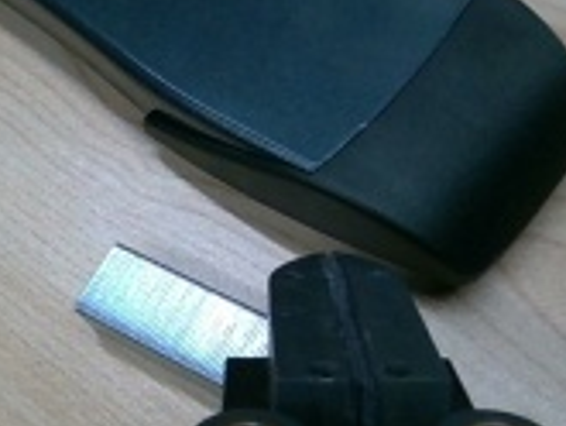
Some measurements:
Query: Say which is more distant from the camera: the spot at (283,307) or the spot at (145,132).
Result: The spot at (145,132).
Query: how much behind the spot at (348,269) is the spot at (245,18)
In centimeters, please. A rough figure will do.
Result: Approximately 2 cm.
Query: Where along the depth axis is the spot at (444,170), counting from the camera? In centimeters, please. A rough figure will do.
Result: Approximately 11 cm.
Query: The spot at (283,307) and the spot at (183,262): distance? In centimeters, please. A rough figure will do.
Result: Approximately 4 cm.
Query: Please determine how far apart the spot at (145,132) and the spot at (245,18) are. In centimeters, please. A rough figure will do.
Result: Approximately 3 cm.
